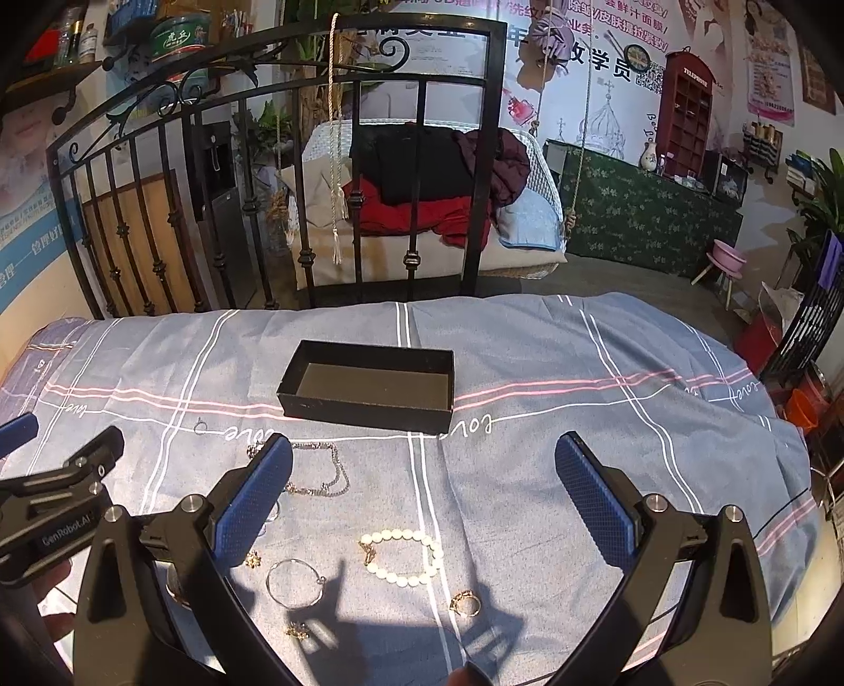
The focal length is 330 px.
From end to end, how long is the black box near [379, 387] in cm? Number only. 20.9
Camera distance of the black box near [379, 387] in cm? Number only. 39.9
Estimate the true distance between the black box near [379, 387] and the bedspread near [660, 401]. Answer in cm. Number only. 39.7
